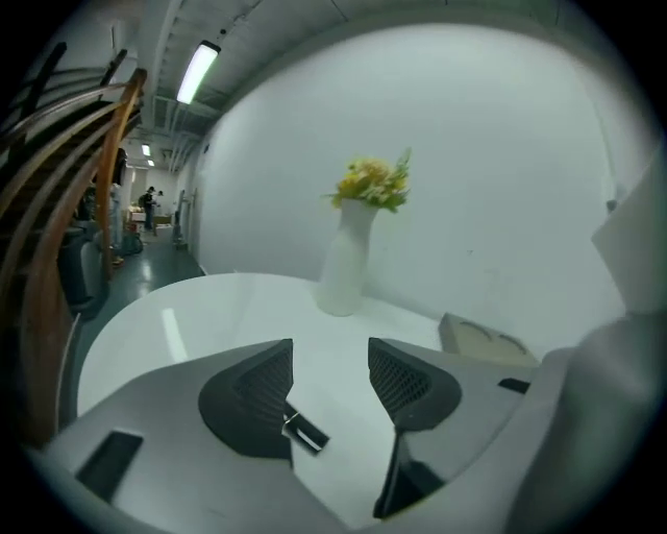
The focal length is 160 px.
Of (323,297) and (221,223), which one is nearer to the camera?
(323,297)

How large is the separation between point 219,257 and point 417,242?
1611 mm

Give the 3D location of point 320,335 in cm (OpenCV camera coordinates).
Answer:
(-2.3, 12.2, 26.0)

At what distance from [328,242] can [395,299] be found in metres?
0.32

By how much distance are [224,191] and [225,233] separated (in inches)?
15.97

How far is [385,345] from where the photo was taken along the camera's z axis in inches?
3.21

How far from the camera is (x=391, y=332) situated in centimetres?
30.9

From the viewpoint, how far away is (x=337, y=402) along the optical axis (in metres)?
0.15

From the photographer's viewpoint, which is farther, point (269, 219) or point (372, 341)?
point (269, 219)

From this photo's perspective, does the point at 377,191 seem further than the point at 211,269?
No

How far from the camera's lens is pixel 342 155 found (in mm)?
535

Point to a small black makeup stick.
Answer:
(303,431)

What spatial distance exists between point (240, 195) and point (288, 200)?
58.1 cm

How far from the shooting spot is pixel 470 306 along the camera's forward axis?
0.35 metres

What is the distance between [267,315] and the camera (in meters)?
0.28

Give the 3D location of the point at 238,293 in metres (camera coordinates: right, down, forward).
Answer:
(-0.209, 0.061, 0.311)

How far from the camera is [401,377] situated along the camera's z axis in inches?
2.42

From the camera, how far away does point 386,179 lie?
238mm
